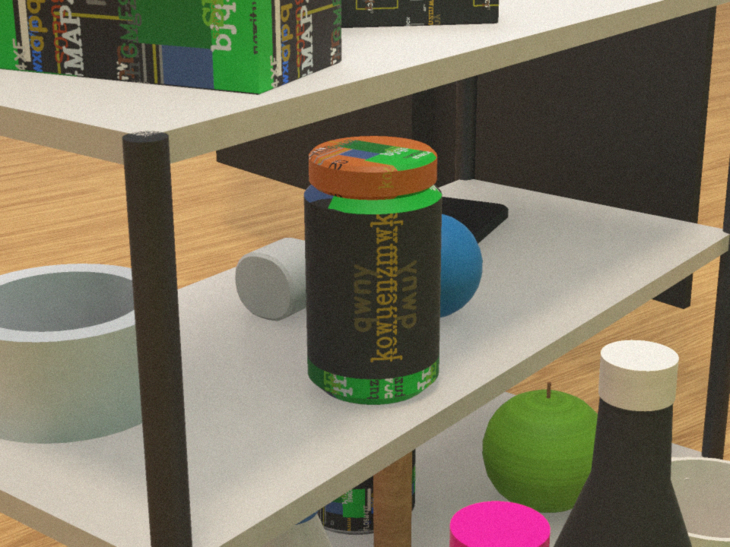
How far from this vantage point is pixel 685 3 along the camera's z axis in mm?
707

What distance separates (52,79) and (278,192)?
1.033m

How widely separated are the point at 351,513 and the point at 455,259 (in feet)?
0.663

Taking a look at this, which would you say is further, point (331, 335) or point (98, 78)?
point (331, 335)

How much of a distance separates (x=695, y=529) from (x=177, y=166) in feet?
3.368

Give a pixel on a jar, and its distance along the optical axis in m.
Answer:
[372, 268], 0.570 m

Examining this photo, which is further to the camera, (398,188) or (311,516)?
(311,516)

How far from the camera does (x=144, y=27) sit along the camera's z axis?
1.579ft

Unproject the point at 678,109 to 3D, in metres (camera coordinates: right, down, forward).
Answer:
(0.220, -0.115, 0.910)

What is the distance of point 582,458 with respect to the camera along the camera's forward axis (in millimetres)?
785

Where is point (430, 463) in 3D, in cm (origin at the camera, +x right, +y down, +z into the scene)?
(4.4, 13.0, 88.3)

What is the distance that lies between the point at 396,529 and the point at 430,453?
14.1 cm

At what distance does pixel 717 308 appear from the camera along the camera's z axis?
2.796 ft

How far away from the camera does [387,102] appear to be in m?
1.089

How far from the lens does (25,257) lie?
131.9 cm

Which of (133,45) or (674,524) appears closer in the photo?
(133,45)

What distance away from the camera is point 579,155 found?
0.986 m

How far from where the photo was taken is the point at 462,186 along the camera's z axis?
3.069 feet
